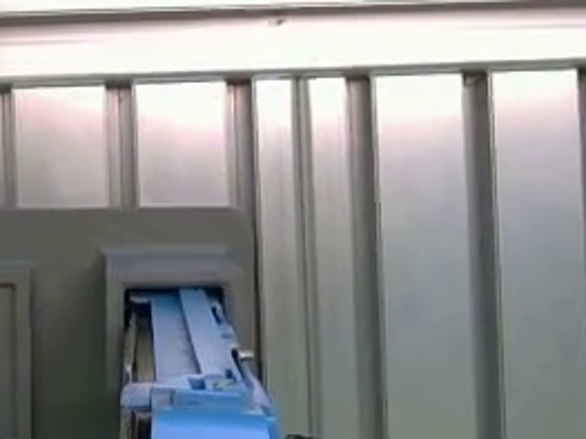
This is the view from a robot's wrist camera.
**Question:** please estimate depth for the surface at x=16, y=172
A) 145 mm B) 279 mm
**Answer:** B)

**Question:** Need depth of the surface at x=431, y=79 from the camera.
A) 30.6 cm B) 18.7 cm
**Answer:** A)

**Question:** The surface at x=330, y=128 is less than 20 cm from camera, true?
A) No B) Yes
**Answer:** A)

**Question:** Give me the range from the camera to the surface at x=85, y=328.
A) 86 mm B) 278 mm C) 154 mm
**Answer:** B)

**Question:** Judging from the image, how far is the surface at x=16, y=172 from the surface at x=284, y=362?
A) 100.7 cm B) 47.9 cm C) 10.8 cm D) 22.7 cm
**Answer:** C)

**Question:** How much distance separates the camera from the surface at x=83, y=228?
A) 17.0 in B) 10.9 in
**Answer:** B)

